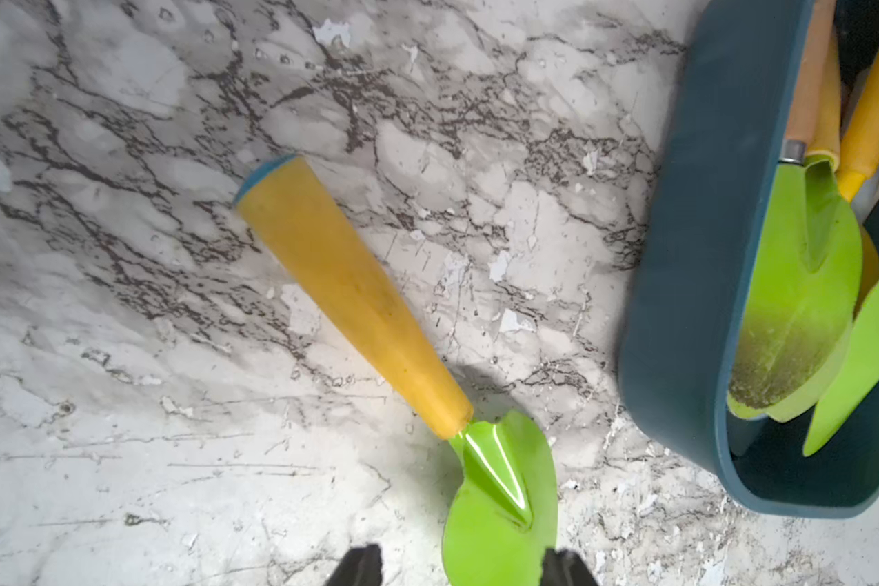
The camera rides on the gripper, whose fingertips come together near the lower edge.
the loose shovel at pixel [351, 288] position wrt fingertips: left: 0.033 m; up: 0.028 m; forward: 0.069 m
depth of the storage box at pixel [686, 247]: 0.201 m
EE-frame vertical error the storage box at pixel [686, 247]: up: 0.020 m
required lateral move for the storage box at pixel [686, 247]: right
